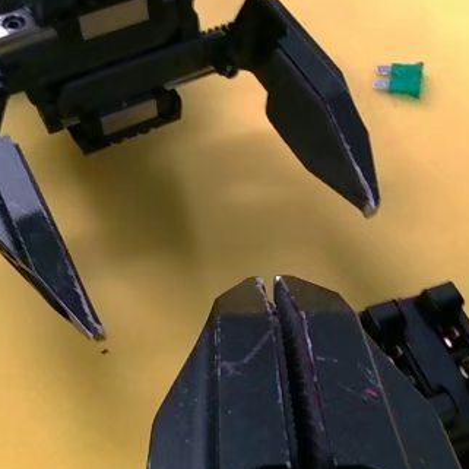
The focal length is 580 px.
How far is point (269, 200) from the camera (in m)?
0.193
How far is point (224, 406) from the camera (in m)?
0.063
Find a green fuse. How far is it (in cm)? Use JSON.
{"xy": [401, 78], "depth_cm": 23.0}
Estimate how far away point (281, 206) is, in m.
0.191
